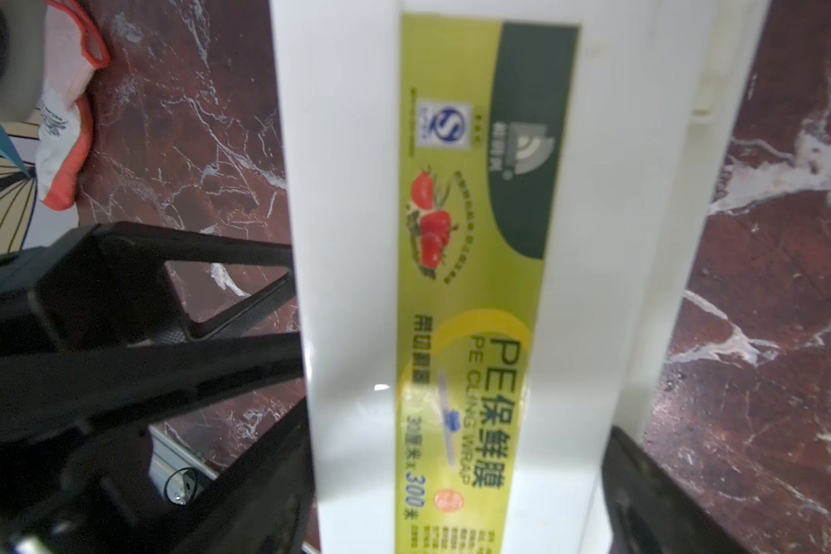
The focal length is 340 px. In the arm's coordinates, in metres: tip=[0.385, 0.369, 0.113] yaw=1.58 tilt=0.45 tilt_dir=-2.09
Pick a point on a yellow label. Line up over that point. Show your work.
Yellow label: pixel (467, 266)
Spot straight below the gripper: (457, 444)
Error right in the image ≈ 0.005 m
Error up in the image ≈ 0.052 m
Image right, in the arm's axes = (cos(yaw), sin(yaw)) = (cos(1.58), sin(1.58)) = (-0.009, 1.000)
Image up, in the arm's axes = (-sin(yaw), cos(yaw)) = (-1.000, -0.009)
Move = error right * image right + error up * image up = 0.005 * (-0.009, 1.000) + 0.052 * (-1.000, -0.009) = (-0.052, 0.005) m
Target = tip + move = (0.385, 0.369) + (-0.052, 0.005) = (0.333, 0.374) m
Distance to move = sqrt((-0.052)^2 + 0.005^2) = 0.052 m
Lined up before moving (within 0.02 m)? 0.052 >= 0.02, so no
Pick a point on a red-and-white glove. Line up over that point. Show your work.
Red-and-white glove: pixel (67, 124)
Spot straight below the gripper: (457, 444)
Error right in the image ≈ -0.408 m
Error up in the image ≈ 0.098 m
Image right, in the arm's axes = (cos(yaw), sin(yaw)) = (cos(1.58), sin(1.58)) = (-0.009, 1.000)
Image up, in the arm's axes = (-sin(yaw), cos(yaw)) = (-1.000, -0.009)
Move = error right * image right + error up * image up = -0.408 * (-0.009, 1.000) + 0.098 * (-1.000, -0.009) = (-0.094, -0.409) m
Target = tip + move = (0.385, 0.369) + (-0.094, -0.409) = (0.291, -0.040) m
Distance to move = sqrt((-0.094)^2 + (-0.409)^2) = 0.420 m
Lined up before moving (within 0.02 m)? 0.420 >= 0.02, so no
